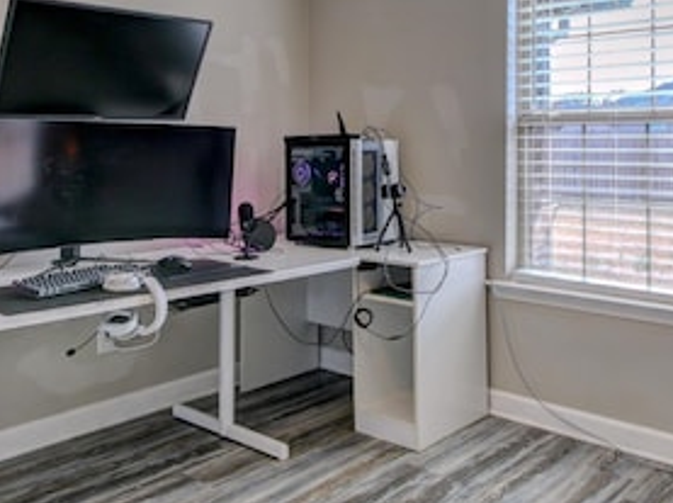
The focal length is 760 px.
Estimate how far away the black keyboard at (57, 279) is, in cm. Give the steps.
Opposite edges: (16, 286), (110, 270)
Actual size ≈ 31.1 cm
Apparent size = sqrt((110 - 16)^2 + (286 - 270)^2) = 95 px
Depth = focal length * actual size / apparent size = 760 * 31.1 / 95 = 248.8 cm
